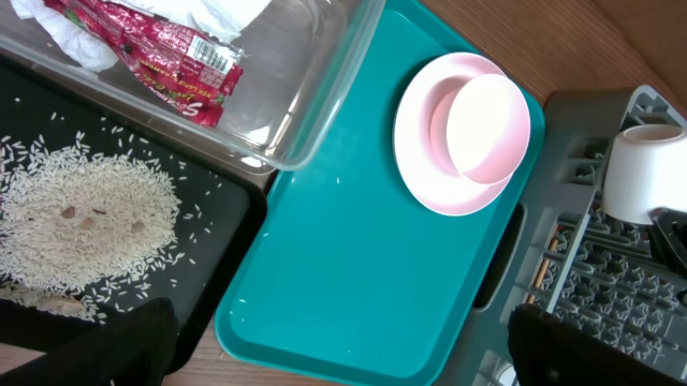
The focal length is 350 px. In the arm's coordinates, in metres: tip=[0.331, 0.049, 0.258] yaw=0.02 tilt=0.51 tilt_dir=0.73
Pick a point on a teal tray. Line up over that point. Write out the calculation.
Teal tray: pixel (347, 301)
Where the gripper would land: (237, 194)
Error right in the picture: about 0.117 m
Error up in the picture: about -0.129 m
Picture right, in the arm's axes = (cos(yaw), sin(yaw)) = (cos(0.02), sin(0.02)) = (1.000, 0.020)
Picture up, in the arm's axes = (-sin(yaw), cos(yaw)) = (-0.020, 1.000)
Move = error right * picture right + error up * picture up = 0.117 * (1.000, 0.020) + (-0.129) * (-0.020, 1.000) = (0.120, -0.127) m
Target = tip + move = (0.331, 0.049) + (0.120, -0.127) = (0.451, -0.078) m
Length of the move = sqrt(0.120^2 + (-0.127)^2) = 0.175 m
Lined up to begin with (within 0.02 m)? 0.175 >= 0.02, so no
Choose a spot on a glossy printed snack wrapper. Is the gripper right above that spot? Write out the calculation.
Glossy printed snack wrapper: pixel (183, 64)
Where the gripper would land: (237, 194)
Error right in the picture: about -0.043 m
Error up in the picture: about 0.109 m
Picture right, in the arm's axes = (cos(yaw), sin(yaw)) = (cos(0.02), sin(0.02)) = (1.000, 0.020)
Picture up, in the arm's axes = (-sin(yaw), cos(yaw)) = (-0.020, 1.000)
Move = error right * picture right + error up * picture up = -0.043 * (1.000, 0.020) + 0.109 * (-0.020, 1.000) = (-0.045, 0.108) m
Target = tip + move = (0.331, 0.049) + (-0.045, 0.108) = (0.286, 0.157) m
Length of the move = sqrt((-0.045)^2 + 0.108^2) = 0.117 m
Lined up (within 0.02 m)? 0.117 >= 0.02, so no
